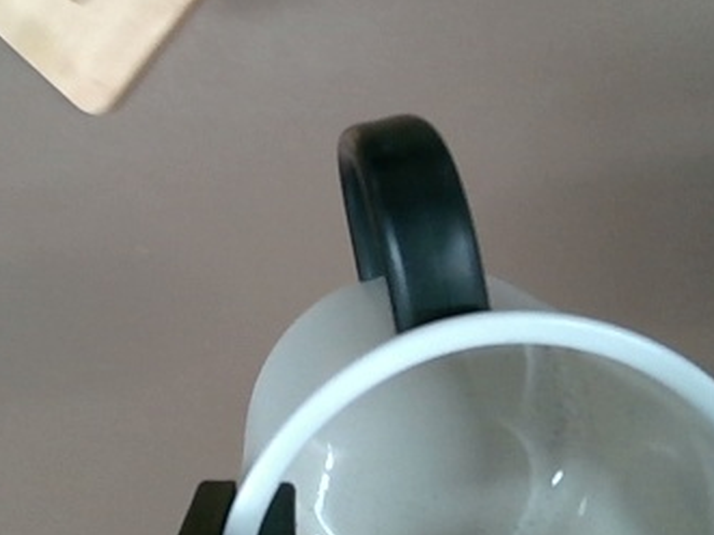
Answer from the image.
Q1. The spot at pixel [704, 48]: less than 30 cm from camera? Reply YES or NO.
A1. NO

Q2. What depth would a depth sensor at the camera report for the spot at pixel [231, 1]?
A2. ~48.7 cm

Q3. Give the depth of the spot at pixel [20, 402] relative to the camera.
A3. ~57.6 cm

